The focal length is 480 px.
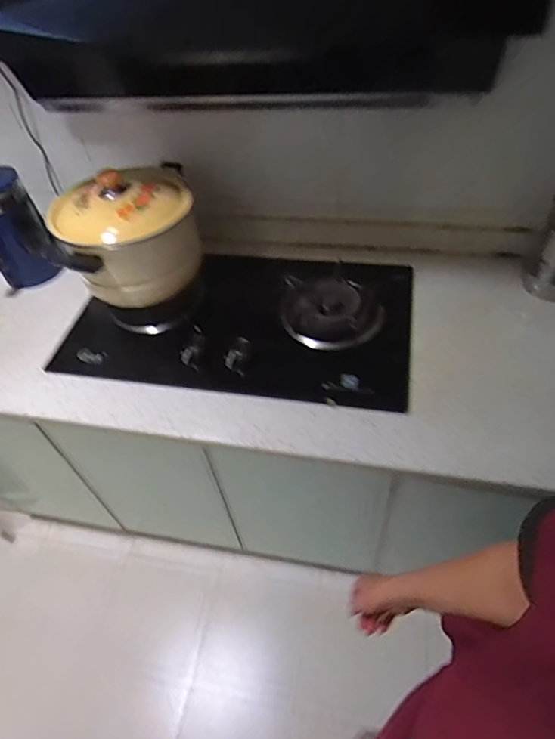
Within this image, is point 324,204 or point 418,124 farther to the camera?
point 324,204

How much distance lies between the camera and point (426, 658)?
1.097 m

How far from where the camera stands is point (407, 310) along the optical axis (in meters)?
1.028

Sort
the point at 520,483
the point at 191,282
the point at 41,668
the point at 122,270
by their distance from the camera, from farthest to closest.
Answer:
the point at 41,668 > the point at 191,282 > the point at 122,270 > the point at 520,483

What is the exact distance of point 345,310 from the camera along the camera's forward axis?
0.960m

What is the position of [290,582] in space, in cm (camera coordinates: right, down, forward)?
(3.7, 59.3, 133.1)

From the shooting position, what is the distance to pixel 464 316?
3.239 feet

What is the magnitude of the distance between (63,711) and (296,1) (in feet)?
5.750

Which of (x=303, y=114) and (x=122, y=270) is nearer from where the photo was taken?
(x=122, y=270)

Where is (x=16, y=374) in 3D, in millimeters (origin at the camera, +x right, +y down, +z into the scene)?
(-529, 10, 969)

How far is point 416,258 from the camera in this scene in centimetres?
103.6

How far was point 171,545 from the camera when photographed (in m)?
1.416

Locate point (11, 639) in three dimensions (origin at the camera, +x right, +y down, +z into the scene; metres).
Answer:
(-0.783, 0.796, 1.409)

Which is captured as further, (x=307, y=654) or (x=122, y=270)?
(x=307, y=654)

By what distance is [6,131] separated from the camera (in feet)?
3.669

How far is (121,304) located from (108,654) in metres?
1.043

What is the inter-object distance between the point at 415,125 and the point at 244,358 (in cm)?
58.1

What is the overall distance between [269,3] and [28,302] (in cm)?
79.6

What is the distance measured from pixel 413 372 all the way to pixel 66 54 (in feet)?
3.279

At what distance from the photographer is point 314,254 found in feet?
3.901

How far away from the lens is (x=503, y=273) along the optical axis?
0.969m

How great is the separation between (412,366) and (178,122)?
0.812 meters

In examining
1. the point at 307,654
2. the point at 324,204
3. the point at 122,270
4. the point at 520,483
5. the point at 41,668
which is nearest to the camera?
the point at 520,483
